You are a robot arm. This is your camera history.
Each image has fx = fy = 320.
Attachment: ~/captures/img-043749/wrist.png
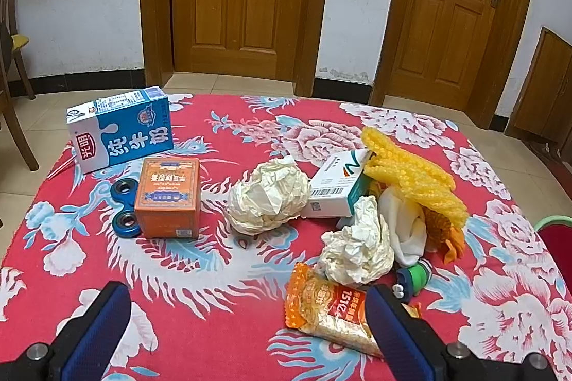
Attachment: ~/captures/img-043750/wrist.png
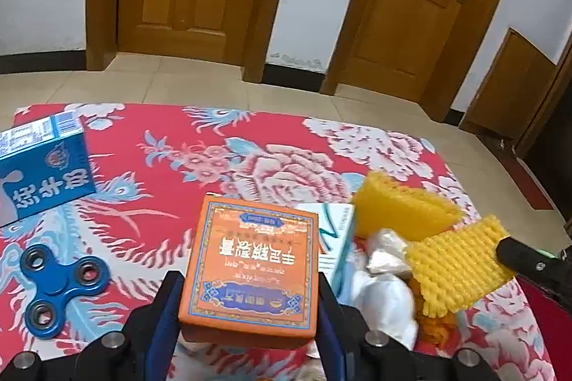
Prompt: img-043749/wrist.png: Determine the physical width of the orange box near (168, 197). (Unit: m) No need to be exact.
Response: It measures about 0.05 m.

